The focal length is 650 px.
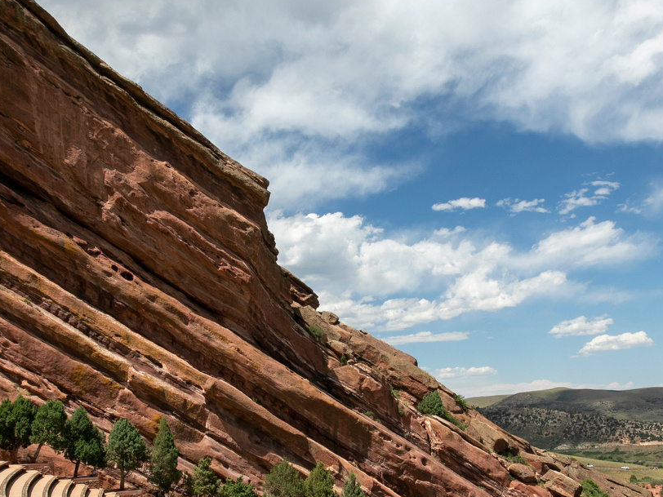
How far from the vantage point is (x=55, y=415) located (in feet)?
81.7

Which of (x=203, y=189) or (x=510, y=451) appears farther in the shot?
(x=510, y=451)

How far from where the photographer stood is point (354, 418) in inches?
1309

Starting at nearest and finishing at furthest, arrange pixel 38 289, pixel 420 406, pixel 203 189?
pixel 38 289
pixel 203 189
pixel 420 406

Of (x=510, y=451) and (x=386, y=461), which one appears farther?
(x=510, y=451)

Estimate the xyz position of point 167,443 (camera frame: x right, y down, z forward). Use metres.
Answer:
(-6.59, 7.99, 25.66)

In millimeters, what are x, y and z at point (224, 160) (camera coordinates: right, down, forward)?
(-5631, -4409, 35373)

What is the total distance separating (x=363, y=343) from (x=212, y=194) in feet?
64.8

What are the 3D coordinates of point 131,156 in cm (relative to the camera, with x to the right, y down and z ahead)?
(-960, -422, 3246)

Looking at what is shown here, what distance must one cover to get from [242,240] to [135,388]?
30.2ft

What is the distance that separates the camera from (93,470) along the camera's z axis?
28.0 metres

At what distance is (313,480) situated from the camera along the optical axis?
26.9 metres

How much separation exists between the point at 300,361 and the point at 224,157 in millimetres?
11936

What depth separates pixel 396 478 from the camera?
33.6 m

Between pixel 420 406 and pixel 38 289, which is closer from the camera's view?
pixel 38 289

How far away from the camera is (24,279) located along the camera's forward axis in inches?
1132

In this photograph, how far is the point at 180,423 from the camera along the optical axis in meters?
29.1

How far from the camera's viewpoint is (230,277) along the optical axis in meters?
33.1

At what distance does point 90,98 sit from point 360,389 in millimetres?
21038

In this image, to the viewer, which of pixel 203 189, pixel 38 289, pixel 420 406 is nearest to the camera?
pixel 38 289

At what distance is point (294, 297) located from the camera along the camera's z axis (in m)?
49.9

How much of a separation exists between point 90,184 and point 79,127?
2612 millimetres

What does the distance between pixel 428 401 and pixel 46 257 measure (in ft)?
88.7
